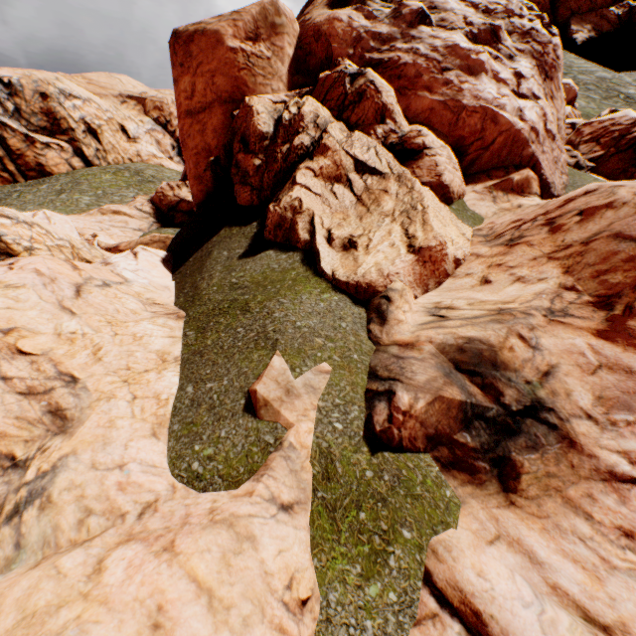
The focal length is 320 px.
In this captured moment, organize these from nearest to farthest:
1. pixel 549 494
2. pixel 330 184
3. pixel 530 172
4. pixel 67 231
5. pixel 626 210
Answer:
pixel 549 494, pixel 626 210, pixel 330 184, pixel 530 172, pixel 67 231

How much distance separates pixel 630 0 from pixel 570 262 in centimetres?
6851

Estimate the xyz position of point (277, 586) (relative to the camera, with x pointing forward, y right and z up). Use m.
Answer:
(2.27, -0.29, -1.92)

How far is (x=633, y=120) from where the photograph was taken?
11.8 meters

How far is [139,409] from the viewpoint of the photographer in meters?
3.65

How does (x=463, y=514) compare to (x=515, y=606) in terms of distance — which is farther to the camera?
(x=463, y=514)

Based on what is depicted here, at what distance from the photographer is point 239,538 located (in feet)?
7.99

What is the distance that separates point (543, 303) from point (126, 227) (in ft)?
114

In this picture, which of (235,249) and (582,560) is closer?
(582,560)

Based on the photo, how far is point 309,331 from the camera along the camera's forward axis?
14.0ft

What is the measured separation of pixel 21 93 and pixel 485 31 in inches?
2462

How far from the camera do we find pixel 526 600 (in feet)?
7.76

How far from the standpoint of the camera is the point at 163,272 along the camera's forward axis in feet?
22.5

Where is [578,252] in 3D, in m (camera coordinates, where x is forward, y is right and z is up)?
(4.71, 3.86, 0.96)

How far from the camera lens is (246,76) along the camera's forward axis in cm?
874

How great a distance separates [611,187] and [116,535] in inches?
307

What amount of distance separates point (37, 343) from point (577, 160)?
14857 millimetres

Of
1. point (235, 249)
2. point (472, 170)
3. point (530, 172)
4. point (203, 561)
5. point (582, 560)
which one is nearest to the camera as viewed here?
point (203, 561)

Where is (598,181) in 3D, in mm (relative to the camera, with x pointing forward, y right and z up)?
(10109, 8925, 4344)

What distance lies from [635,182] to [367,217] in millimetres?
4330

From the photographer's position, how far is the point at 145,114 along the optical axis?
2562 inches

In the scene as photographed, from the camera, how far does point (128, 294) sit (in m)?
5.43

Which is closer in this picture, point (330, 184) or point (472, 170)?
point (330, 184)
